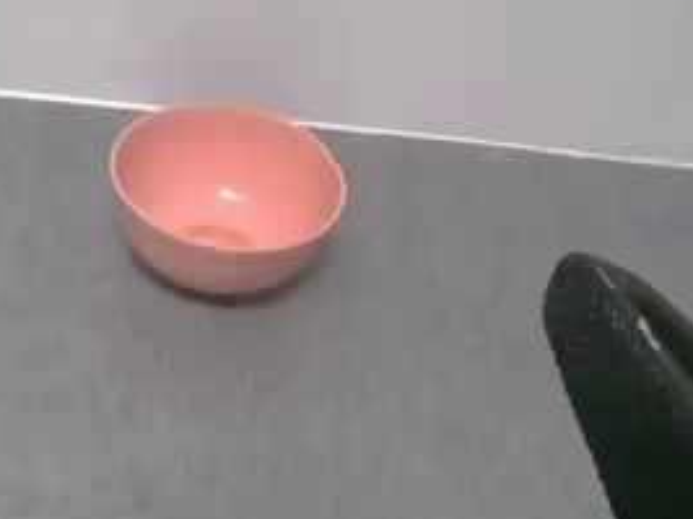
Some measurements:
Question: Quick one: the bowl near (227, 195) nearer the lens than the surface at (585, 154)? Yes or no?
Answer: yes

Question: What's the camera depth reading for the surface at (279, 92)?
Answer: 69.6 cm

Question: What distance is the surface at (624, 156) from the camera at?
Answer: 78.3 cm

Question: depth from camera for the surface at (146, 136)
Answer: 54.9 cm

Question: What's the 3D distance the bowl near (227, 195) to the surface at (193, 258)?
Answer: 11.9 cm

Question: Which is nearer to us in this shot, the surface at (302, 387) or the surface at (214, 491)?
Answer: the surface at (214, 491)

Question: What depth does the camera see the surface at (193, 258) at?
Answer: 48.3 cm

